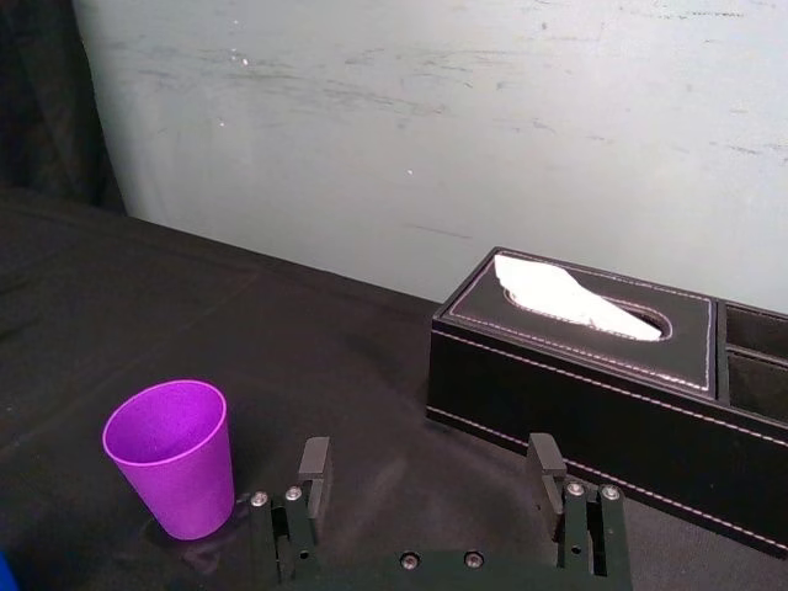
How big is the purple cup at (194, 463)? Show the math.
Physical size: about 9.3 cm
Endpoints: (140, 392), (231, 512)
Size in the image = sqrt((231 - 140)^2 + (512 - 392)^2) = 151 px
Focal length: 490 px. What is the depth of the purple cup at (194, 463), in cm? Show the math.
Depth = focal length * physical size / size in the image = 490 * 9.3 / 151 = 30.2 cm
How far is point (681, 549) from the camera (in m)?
0.290
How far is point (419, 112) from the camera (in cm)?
70.5
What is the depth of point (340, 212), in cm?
86.8
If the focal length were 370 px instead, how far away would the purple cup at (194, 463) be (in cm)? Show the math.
Depth = focal length * physical size / size in the image = 370 * 9.3 / 151 = 22.8 cm
